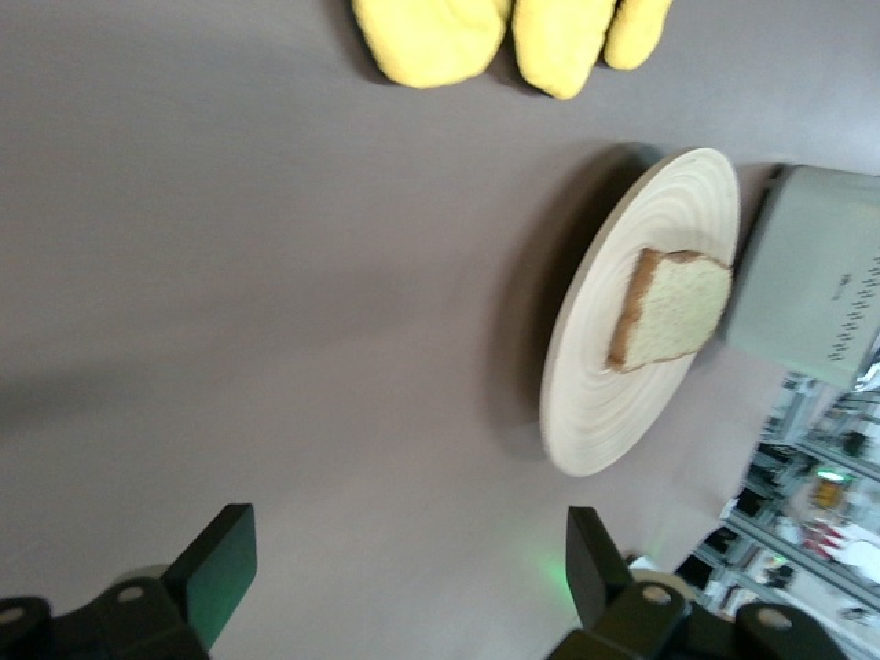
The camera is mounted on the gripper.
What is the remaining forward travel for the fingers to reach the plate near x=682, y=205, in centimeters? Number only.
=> 29.6
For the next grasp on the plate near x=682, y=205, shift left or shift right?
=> right
